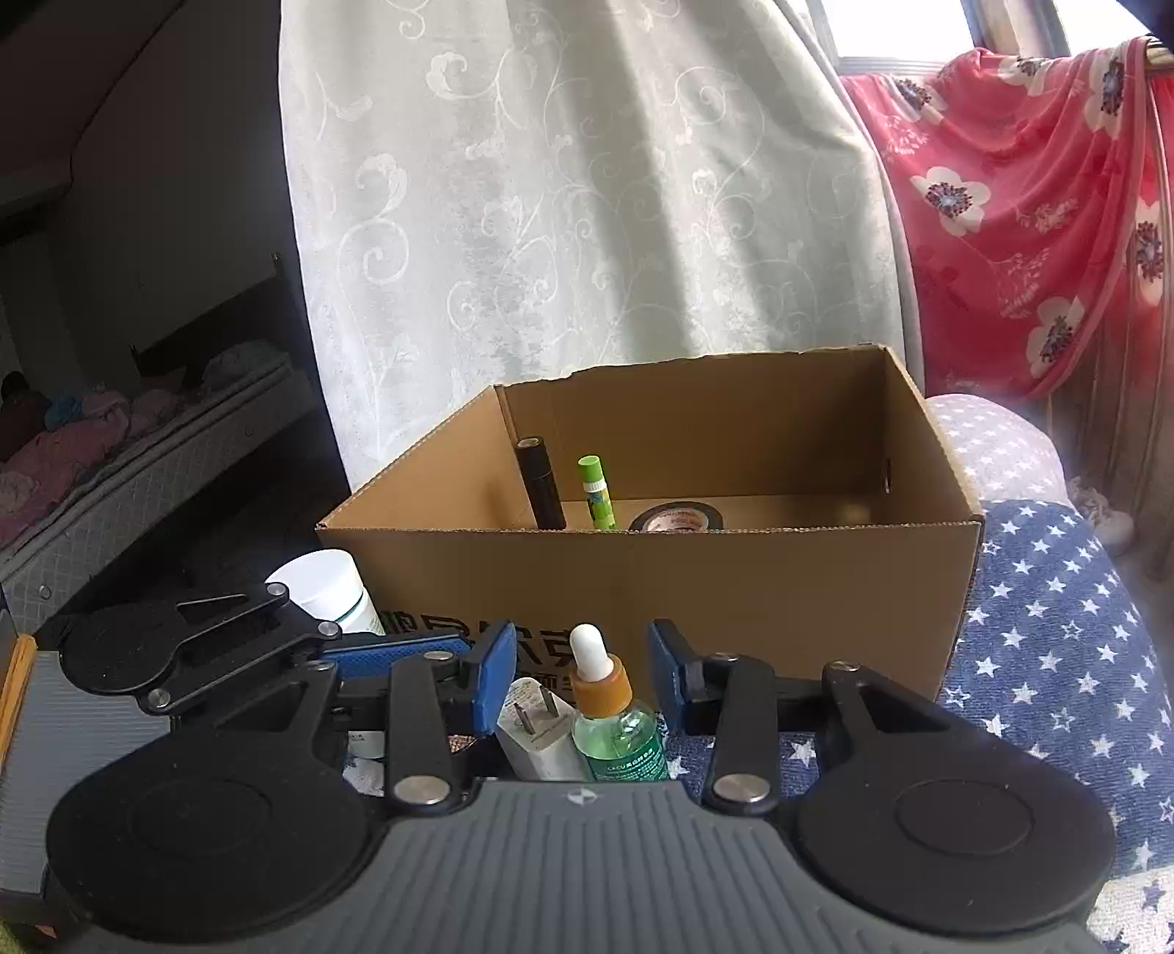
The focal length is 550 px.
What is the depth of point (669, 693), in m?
0.094
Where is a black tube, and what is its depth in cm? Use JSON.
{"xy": [532, 452], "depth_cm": 38.3}
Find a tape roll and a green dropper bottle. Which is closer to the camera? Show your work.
Tape roll: at (682, 514), depth: about 37.8 cm
Green dropper bottle: at (613, 730), depth: about 18.3 cm
Depths: 18.3 < 37.8
Closer: green dropper bottle
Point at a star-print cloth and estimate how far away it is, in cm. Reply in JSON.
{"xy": [1021, 677], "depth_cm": 19.5}
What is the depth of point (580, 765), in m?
0.205
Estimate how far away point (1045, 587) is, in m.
0.228
